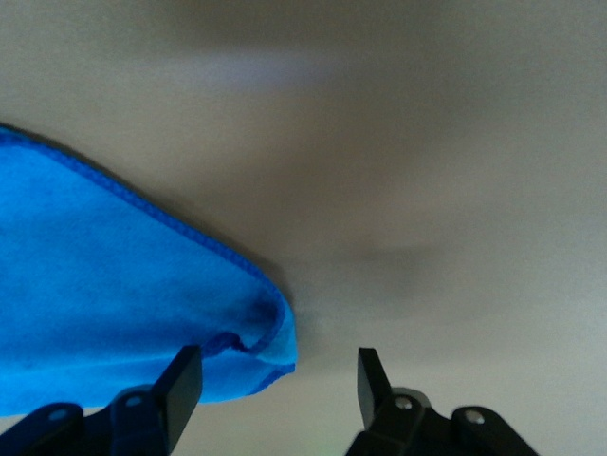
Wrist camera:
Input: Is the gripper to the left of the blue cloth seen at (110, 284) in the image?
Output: no
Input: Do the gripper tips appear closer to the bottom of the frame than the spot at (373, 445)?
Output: No.
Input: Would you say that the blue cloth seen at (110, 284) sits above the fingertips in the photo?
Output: Yes.
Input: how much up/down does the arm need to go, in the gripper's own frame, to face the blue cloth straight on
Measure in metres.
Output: It's 0.037 m up.
